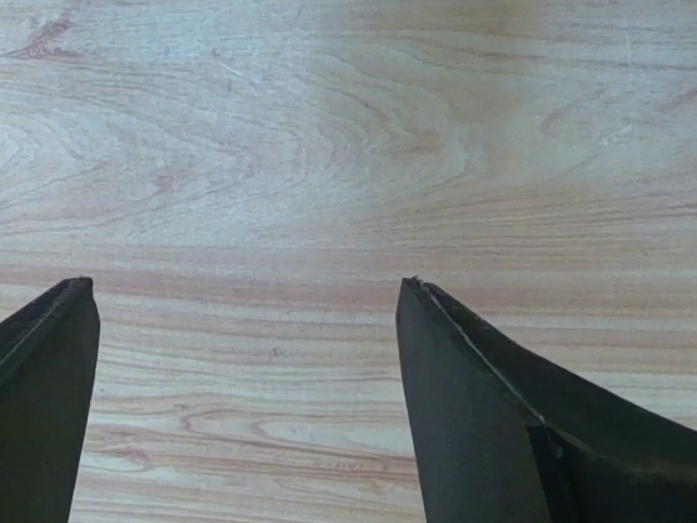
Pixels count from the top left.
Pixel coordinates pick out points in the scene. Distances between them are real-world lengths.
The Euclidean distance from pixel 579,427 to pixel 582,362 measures 6.5in.
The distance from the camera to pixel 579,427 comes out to 3.2in.
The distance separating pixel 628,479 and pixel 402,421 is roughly 7.8in.
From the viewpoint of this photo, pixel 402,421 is 10.1in away.
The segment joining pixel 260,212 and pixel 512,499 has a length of 6.2in.
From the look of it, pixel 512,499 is 3.4in from the camera.
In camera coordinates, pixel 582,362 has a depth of 9.4in.
